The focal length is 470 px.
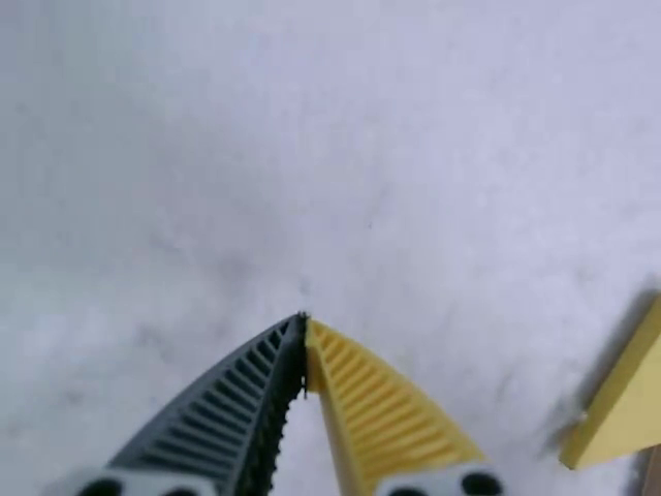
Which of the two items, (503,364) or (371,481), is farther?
(503,364)

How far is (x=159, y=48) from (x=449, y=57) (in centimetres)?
8.5

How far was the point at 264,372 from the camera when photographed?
0.343ft

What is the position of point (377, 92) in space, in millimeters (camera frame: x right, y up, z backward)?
(14, 47, -141)

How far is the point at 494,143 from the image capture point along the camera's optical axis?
147mm

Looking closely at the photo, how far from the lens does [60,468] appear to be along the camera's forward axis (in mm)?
139

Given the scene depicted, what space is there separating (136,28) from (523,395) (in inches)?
6.44

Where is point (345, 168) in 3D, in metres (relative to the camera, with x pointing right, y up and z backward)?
(0.004, 0.024, -0.142)

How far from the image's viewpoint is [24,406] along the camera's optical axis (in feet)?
0.449

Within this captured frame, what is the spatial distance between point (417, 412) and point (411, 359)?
5.7cm

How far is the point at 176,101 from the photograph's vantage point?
0.442 ft

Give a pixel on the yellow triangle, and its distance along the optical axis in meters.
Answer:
(620, 403), 0.149 meters

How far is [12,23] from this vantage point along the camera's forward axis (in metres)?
0.128

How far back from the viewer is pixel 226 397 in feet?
0.307

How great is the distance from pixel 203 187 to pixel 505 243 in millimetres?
96

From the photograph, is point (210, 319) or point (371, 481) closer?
point (371, 481)

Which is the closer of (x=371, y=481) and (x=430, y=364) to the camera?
(x=371, y=481)

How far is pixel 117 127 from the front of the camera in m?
0.134
